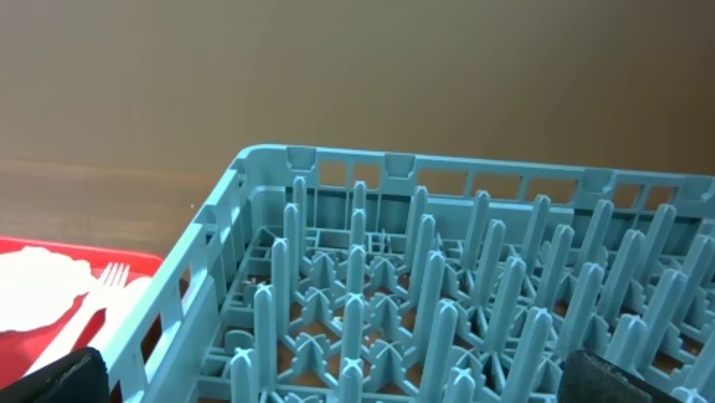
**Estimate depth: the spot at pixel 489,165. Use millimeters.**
The distance between the lens and the spot at pixel 489,165 is 469 millimeters.

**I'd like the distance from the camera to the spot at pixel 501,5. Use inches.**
Relative to the camera, the spot at pixel 501,5 sits at a depth of 21 inches.

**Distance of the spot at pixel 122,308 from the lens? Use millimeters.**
The spot at pixel 122,308 appears at a camera distance of 363 millimeters.

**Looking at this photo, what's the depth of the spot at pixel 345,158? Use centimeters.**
The z-distance from the camera to the spot at pixel 345,158 is 46 centimeters.

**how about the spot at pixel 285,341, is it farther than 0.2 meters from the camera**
Yes

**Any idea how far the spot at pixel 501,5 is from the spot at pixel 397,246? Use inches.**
A straight line from the spot at pixel 501,5 to the spot at pixel 397,246 would be 11 inches long.

